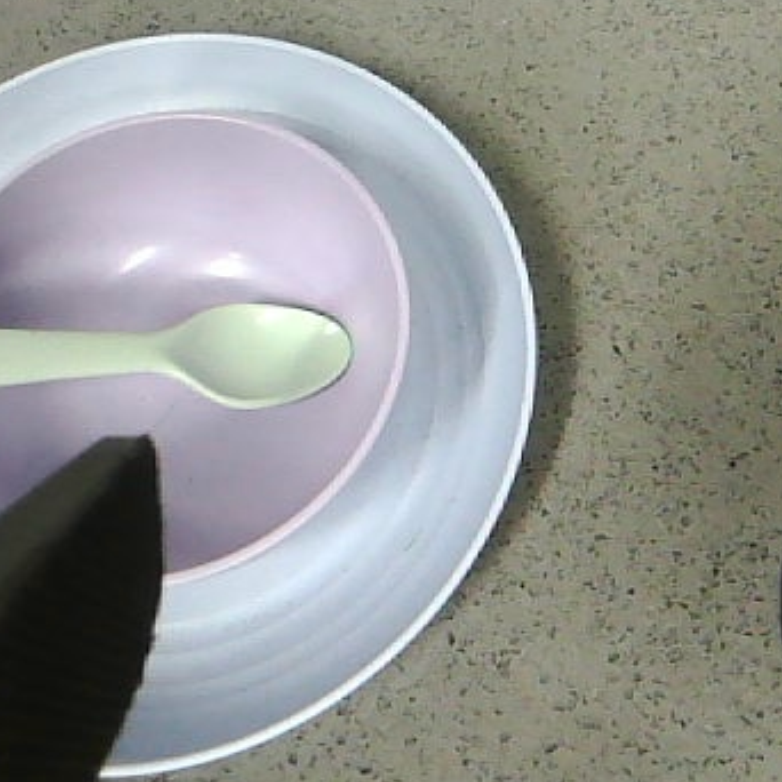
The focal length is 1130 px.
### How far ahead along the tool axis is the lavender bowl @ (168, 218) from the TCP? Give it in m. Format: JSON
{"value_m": 0.235}

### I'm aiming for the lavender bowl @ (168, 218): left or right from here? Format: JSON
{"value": "left"}

